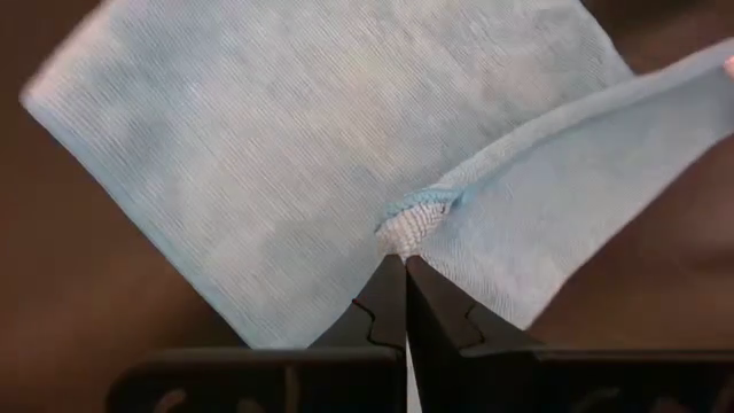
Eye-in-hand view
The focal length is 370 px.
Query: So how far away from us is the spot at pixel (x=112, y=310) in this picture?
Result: Close to 15 cm.
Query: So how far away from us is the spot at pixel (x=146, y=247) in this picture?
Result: Close to 16 cm.
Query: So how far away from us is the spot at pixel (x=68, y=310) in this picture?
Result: Close to 15 cm.
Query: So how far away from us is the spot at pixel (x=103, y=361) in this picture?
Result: Close to 15 cm.
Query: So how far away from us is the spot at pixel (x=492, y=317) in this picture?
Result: Close to 7 cm.
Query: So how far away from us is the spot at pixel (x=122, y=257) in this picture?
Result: Close to 16 cm.
